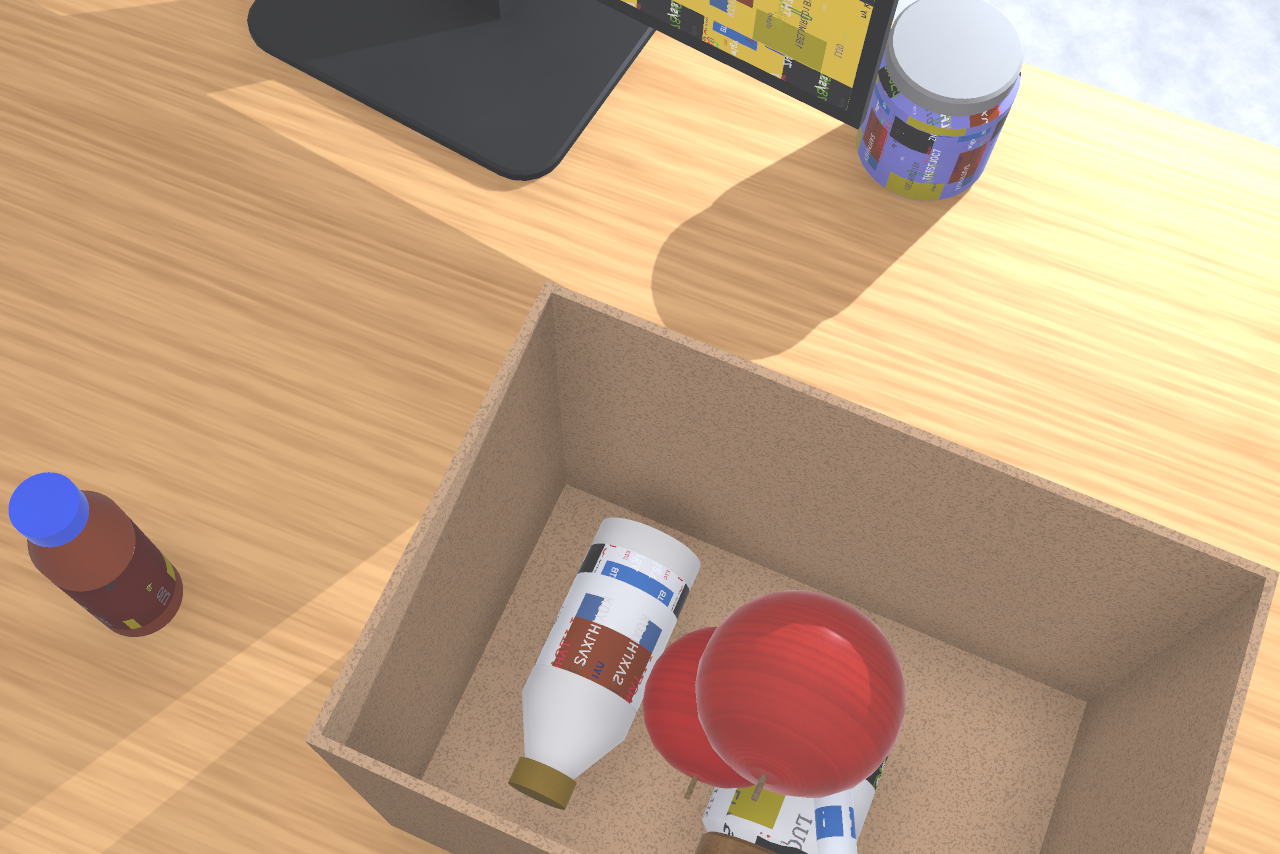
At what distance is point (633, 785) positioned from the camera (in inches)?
28.12

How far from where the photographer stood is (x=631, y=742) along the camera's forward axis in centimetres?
72.2

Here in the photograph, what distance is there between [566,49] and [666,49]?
6.3cm

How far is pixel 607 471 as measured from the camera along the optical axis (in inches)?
28.78

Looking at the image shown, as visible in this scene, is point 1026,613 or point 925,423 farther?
point 925,423

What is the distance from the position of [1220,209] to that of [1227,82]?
4.045ft

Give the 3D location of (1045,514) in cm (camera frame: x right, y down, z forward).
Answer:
(15.9, 3.4, 56.6)

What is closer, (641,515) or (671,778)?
(671,778)

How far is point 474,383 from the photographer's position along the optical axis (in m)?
0.800

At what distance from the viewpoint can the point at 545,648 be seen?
69.9cm

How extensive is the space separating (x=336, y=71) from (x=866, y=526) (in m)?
0.440

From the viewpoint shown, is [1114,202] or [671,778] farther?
[1114,202]

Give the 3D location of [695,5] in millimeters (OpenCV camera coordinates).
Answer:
(29, -220, 754)

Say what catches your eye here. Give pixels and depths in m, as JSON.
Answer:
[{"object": "bottle", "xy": [600, 655], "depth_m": 0.683}]

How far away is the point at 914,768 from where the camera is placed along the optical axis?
720 millimetres

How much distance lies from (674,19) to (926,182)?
0.571ft

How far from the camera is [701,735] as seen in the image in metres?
0.606

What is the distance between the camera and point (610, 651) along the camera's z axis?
0.685 meters
